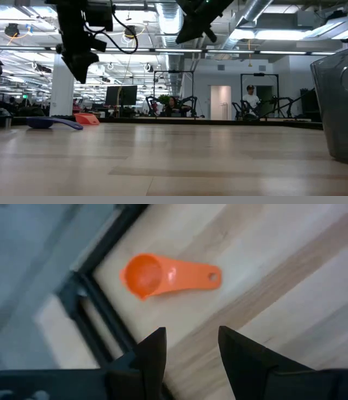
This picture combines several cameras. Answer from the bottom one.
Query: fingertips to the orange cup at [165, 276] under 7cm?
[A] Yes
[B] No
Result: [B] No
